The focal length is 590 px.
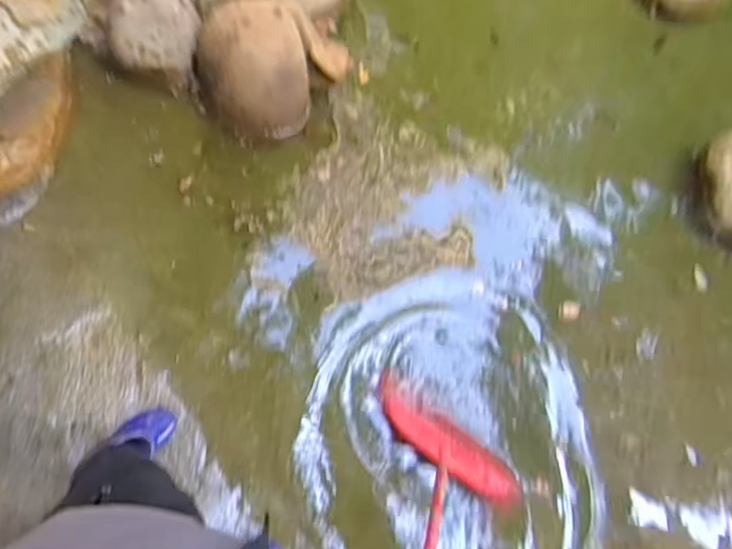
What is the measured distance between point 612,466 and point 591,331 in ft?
1.020

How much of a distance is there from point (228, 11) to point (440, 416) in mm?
1109

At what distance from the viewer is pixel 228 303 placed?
138.1cm

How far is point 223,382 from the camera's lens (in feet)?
4.342

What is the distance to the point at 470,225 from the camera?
149.0 cm

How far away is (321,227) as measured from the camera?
1452mm

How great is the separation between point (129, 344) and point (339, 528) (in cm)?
62.0

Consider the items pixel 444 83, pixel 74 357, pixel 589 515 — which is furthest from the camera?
pixel 444 83

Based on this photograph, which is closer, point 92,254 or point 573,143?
point 92,254

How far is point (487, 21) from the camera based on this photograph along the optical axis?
5.689ft

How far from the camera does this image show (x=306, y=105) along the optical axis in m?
1.513

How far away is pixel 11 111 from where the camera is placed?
1.292m

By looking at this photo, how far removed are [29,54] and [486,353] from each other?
120.7cm

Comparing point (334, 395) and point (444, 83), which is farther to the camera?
point (444, 83)

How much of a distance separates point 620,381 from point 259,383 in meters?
0.826

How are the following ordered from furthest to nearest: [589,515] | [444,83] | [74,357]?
[444,83] > [589,515] > [74,357]

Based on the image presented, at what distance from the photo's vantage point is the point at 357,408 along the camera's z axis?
4.475 ft

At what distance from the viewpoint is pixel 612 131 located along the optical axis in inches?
71.63

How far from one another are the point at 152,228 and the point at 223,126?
32.3 cm

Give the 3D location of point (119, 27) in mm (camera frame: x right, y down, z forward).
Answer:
(-638, -640, 1420)

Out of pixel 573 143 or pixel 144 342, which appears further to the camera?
pixel 573 143

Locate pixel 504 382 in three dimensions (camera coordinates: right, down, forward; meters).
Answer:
(0.320, 0.252, 1.448)

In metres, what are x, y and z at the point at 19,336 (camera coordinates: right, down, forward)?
(-0.754, 0.137, 1.206)
